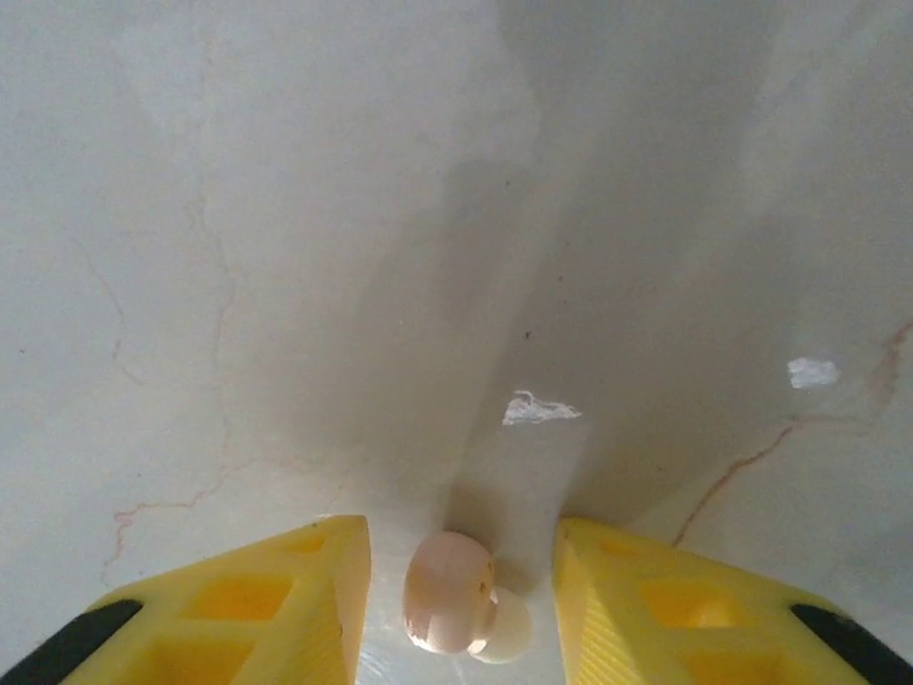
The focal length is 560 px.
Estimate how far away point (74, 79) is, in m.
0.073
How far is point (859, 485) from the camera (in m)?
0.074
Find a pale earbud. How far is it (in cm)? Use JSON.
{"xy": [454, 610], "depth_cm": 9.0}
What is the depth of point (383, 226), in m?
0.073
